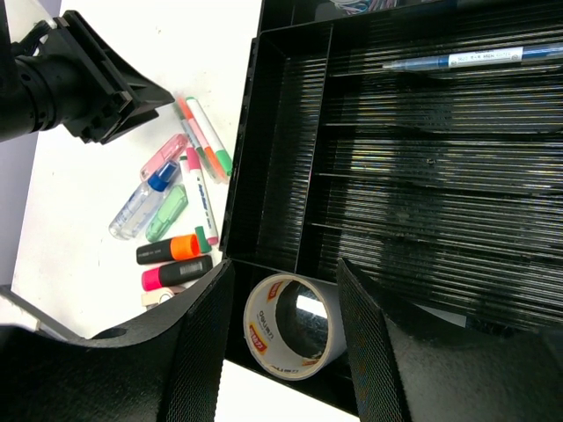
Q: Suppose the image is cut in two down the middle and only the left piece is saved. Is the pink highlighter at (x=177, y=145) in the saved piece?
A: yes
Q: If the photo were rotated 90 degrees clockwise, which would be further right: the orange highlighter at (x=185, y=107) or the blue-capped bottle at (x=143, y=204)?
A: the orange highlighter
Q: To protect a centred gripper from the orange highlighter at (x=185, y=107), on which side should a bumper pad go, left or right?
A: left
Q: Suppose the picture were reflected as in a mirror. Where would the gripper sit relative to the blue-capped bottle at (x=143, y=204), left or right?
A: left
